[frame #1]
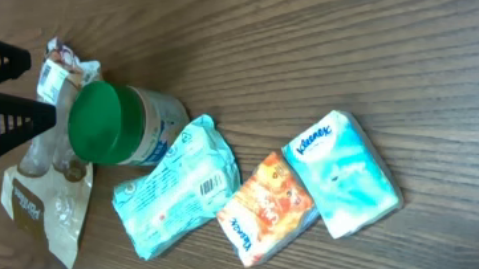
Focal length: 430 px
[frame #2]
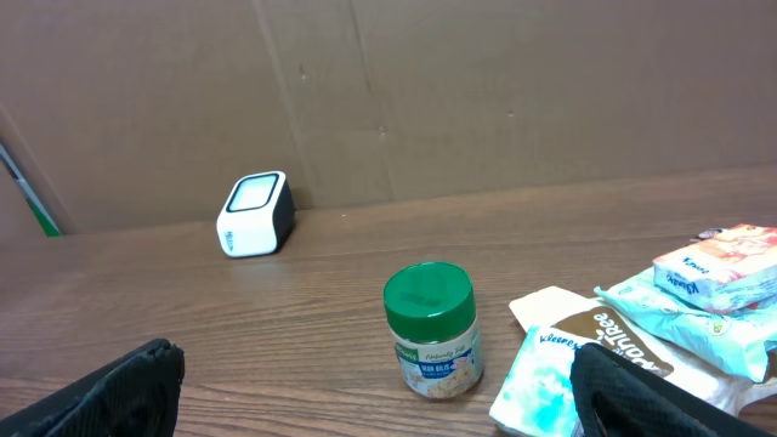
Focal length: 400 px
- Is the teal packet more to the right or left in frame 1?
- Left
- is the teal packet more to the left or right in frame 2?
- Right
